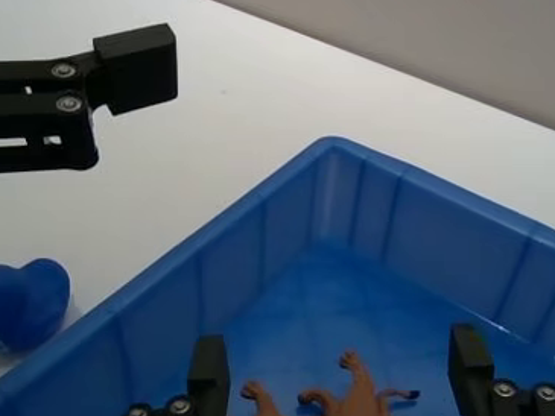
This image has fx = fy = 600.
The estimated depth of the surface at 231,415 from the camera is 28.0 centimeters.
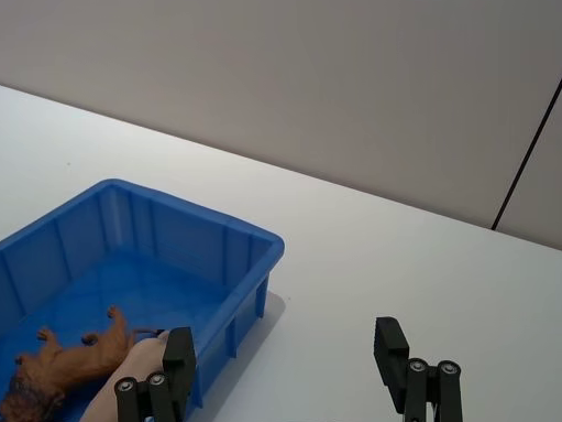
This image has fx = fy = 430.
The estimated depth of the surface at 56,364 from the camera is 26.8 centimeters.
